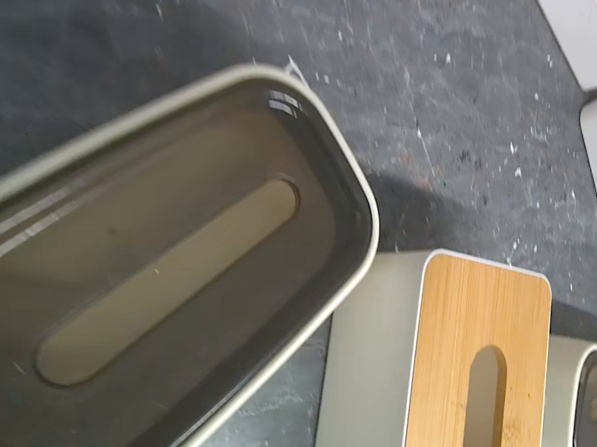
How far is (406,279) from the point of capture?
23.9 cm

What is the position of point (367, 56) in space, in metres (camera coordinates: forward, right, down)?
(0.337, 0.054, -0.118)

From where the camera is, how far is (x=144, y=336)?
20.0cm

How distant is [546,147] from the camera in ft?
1.43

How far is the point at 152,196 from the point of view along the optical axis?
8.01 inches

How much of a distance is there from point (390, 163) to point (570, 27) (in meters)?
0.29

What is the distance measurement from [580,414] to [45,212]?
40.0 centimetres

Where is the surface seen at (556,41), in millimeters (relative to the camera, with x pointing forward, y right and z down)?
(455, 292, -199)

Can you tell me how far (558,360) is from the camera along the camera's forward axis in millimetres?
361

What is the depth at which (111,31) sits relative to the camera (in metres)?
0.27

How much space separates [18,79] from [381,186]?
20.6 centimetres

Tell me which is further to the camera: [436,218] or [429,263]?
[436,218]

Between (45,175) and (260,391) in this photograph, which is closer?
(45,175)

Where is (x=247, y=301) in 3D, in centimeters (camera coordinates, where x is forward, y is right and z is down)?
(21.8, -2.1, 3.4)

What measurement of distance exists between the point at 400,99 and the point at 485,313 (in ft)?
0.58

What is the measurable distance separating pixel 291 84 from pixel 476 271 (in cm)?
14.0

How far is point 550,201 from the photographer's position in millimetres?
436

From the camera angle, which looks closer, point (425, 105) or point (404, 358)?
point (404, 358)

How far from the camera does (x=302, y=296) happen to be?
0.753ft

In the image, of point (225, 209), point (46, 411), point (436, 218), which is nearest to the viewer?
point (46, 411)

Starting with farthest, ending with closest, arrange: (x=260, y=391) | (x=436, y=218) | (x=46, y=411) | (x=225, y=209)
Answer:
1. (x=436, y=218)
2. (x=260, y=391)
3. (x=225, y=209)
4. (x=46, y=411)

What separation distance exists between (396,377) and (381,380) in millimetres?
14

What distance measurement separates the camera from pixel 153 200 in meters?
0.20
